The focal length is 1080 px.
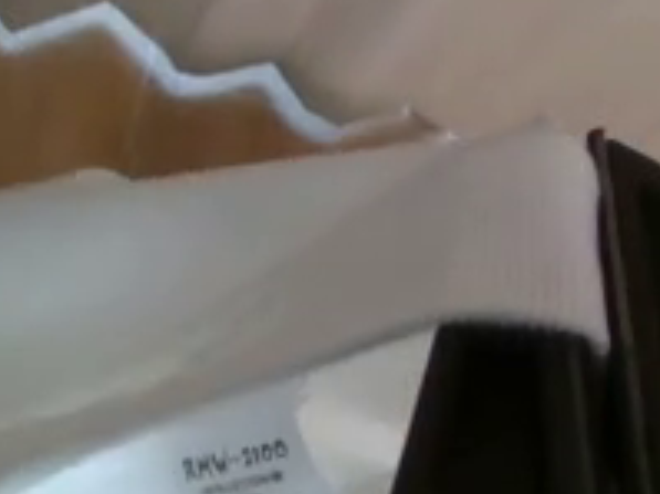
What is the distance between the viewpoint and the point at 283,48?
53.25 inches

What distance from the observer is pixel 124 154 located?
1.370m

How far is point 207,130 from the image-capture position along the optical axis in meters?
1.422

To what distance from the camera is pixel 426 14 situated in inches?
47.68

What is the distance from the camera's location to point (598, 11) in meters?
1.138

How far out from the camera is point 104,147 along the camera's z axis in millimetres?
1369

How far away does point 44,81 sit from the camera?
4.520 ft
